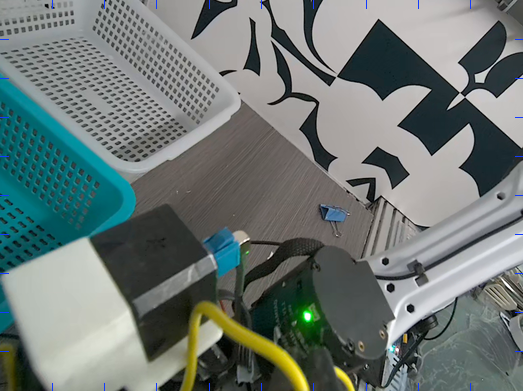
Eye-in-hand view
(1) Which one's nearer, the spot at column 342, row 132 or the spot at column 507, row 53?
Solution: The spot at column 507, row 53
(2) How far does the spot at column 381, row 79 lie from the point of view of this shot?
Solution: 656 mm
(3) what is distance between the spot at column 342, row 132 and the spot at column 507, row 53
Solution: 341 mm
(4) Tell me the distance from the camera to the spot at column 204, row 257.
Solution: 99 mm
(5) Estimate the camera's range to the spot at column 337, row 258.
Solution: 186 mm
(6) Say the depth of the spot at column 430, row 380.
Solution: 582 mm
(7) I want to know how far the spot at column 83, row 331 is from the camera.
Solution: 83 mm
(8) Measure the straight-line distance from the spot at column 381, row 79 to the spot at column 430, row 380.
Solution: 544 mm
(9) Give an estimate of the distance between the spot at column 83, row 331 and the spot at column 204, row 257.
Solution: 32 mm
